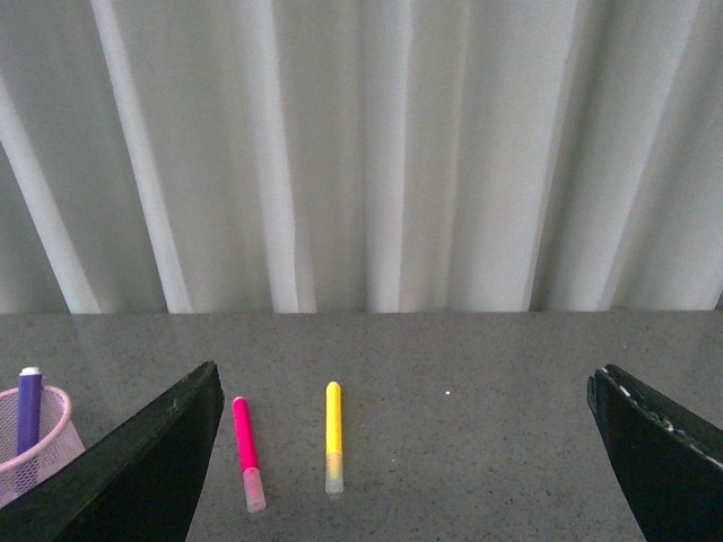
Q1. How far are point [633, 294] and point [40, 277] from each other (inches)? Tell me briefly.
A1. Just about 35.5 inches.

Q2. camera to point [653, 402] distance pls
In inches, please. Tell me briefly.
A2. Maybe 3.2 inches.

Q3. Point [576, 291] — depth (inches)? Answer in a sentence.
A3. It's 26.2 inches away.

Q4. Guess how far point [633, 294] is from the lens. In inches, please. Answer in a sentence.
A4. It's roughly 27.1 inches from the lens.

Q5. Need to know if point [140, 471] is further from the camera than point [168, 70].
A5. No

Q6. whats closer to the camera point [40, 277] or point [540, 177]
Answer in a sentence.
A6. Pretty sure it's point [540, 177].

